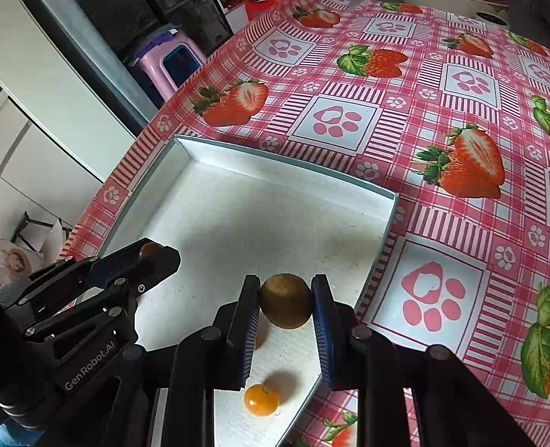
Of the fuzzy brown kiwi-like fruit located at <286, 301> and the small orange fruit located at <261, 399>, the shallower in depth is the fuzzy brown kiwi-like fruit.
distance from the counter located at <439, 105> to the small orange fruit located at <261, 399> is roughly 11.4 inches
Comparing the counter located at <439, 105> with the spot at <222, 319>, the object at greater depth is the counter located at <439, 105>.
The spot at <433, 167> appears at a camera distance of 7.1 inches.
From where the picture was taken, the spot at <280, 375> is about 5.9 inches away.
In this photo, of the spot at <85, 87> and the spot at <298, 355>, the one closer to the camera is the spot at <298, 355>.
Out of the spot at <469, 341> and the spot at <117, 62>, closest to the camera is the spot at <469, 341>.
